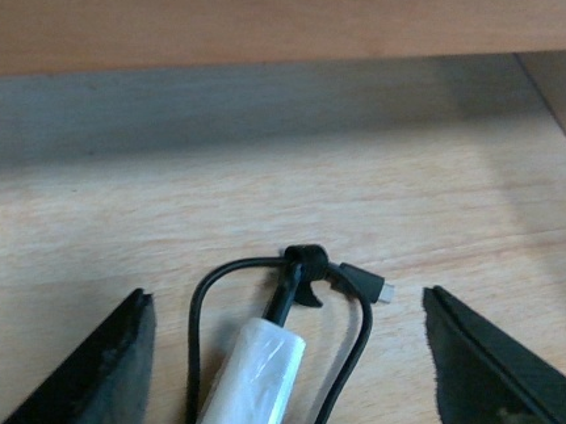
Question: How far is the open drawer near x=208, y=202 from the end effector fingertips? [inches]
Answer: It's 6.0 in.

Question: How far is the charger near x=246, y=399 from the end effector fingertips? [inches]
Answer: It's 3.3 in.

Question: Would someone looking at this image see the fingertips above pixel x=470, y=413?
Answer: Yes.

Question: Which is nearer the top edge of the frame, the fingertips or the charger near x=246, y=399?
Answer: The fingertips are nearer the top of the frame than the charger near x=246, y=399.

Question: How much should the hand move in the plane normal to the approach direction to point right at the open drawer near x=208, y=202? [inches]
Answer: The gripper should go 0.8 in left and 2.2 in down.

